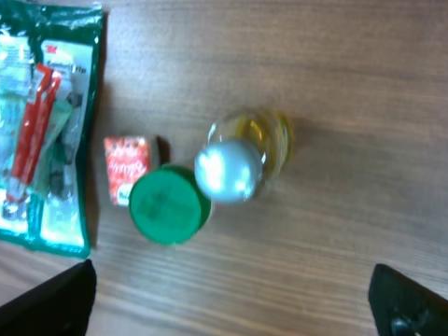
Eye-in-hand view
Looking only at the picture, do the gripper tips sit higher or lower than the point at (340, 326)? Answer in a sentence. In the picture, the gripper tips appear higher than the point at (340, 326).
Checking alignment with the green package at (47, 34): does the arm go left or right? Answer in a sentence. Relative to the end effector, the green package at (47, 34) falls on the left.
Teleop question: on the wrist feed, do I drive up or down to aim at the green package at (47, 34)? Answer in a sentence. For the jaws to point directly at the green package at (47, 34), the camera frame direction is up.
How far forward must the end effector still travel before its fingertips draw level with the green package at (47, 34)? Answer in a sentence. Along where the gripper points, the separation between its tips and the green package at (47, 34) is 28.6 centimetres.
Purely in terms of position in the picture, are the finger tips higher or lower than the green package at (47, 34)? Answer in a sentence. The finger tips are lower in the picture.
